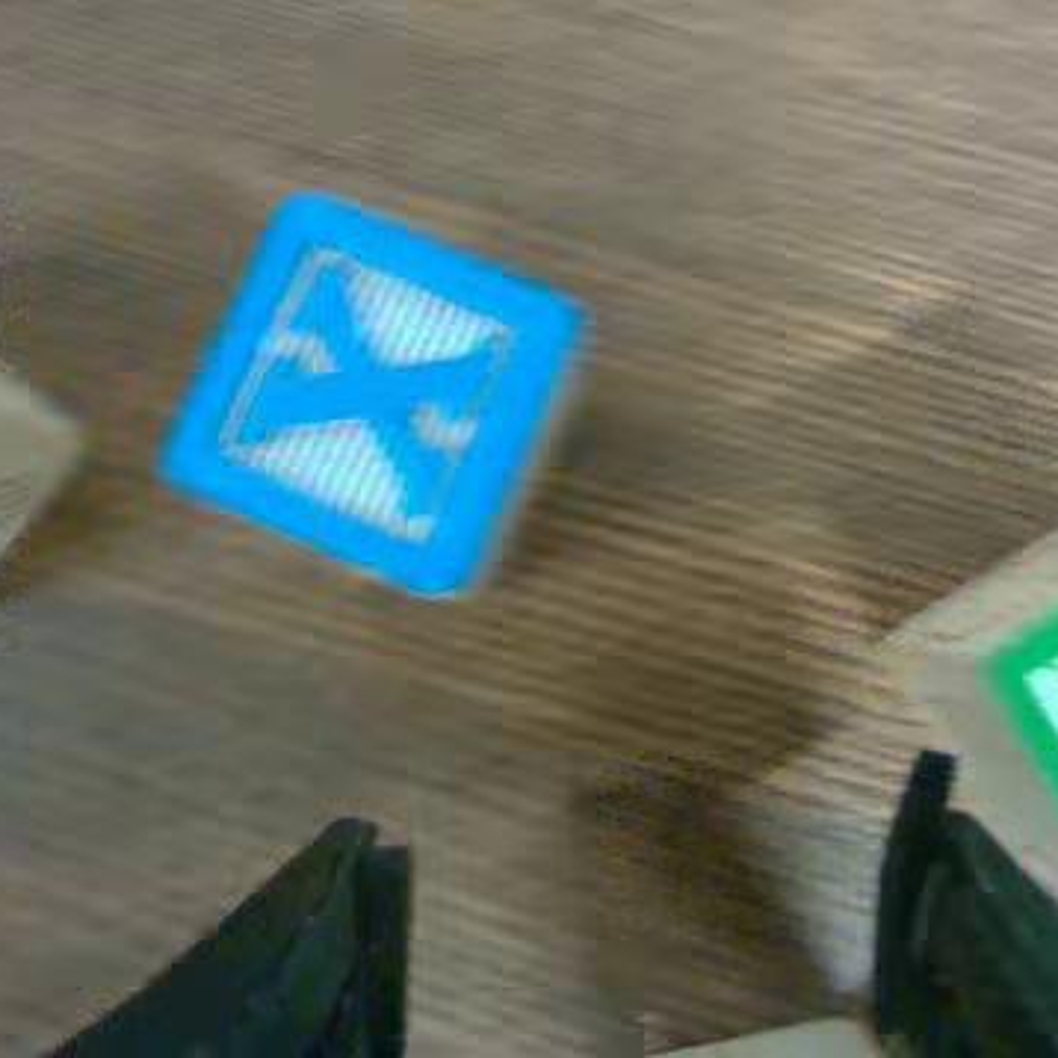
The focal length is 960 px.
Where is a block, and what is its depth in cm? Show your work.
Position in the image: (376, 394)
Opposite edges: (226, 328), (531, 463)
Span in the image = √((531 − 226)² + (463 − 328)²) = 334 px
Physical span ≈ 3.1 cm
Distance = focal length × physical span / span in the image = 960 × 3.1 / 334 = 8.9 cm
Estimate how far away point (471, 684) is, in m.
0.118
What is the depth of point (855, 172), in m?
0.123
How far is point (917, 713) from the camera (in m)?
0.118
